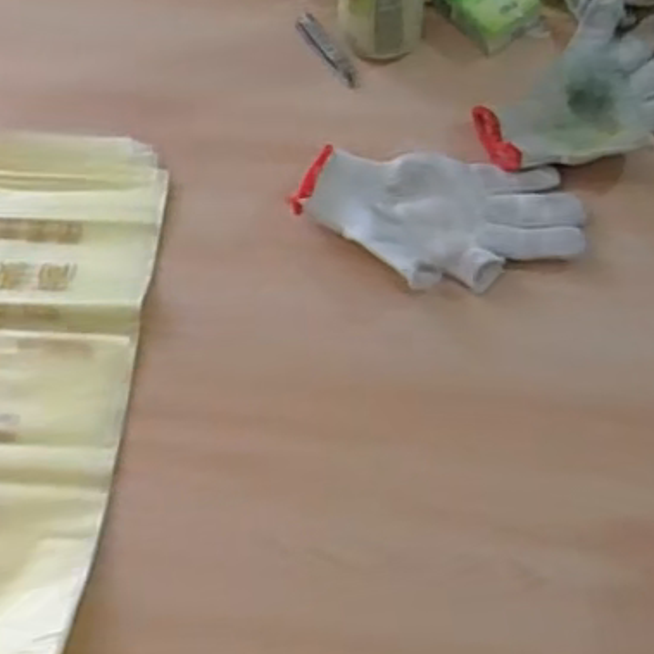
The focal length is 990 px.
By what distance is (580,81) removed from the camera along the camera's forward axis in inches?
27.82

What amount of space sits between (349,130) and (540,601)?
0.348 metres

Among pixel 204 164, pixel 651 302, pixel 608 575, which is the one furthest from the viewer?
pixel 204 164

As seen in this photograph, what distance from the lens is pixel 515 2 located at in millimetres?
732

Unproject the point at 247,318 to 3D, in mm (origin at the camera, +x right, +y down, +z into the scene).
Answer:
(-52, -6, 653)

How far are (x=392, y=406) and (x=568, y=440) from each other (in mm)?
113

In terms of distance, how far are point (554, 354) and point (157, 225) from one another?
0.283m

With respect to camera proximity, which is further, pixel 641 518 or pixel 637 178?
pixel 637 178

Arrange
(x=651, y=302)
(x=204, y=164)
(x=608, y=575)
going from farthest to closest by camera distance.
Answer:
(x=204, y=164), (x=651, y=302), (x=608, y=575)

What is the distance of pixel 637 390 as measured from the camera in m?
0.624

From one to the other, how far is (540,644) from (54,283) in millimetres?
380

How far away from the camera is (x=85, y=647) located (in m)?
0.573

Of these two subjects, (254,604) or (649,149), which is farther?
(649,149)

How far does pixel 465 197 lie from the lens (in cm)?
67.6

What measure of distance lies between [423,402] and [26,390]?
251mm

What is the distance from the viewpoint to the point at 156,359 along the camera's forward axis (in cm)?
64.1

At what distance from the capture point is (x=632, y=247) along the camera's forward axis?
2.144ft

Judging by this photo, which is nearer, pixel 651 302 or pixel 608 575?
pixel 608 575

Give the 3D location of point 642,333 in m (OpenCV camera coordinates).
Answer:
(0.206, 0.005, 0.638)

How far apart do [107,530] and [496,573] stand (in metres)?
0.232

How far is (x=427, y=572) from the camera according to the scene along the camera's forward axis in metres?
0.594

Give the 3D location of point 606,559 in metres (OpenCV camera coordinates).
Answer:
(0.165, 0.137, 0.583)

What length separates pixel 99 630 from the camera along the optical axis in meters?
0.577
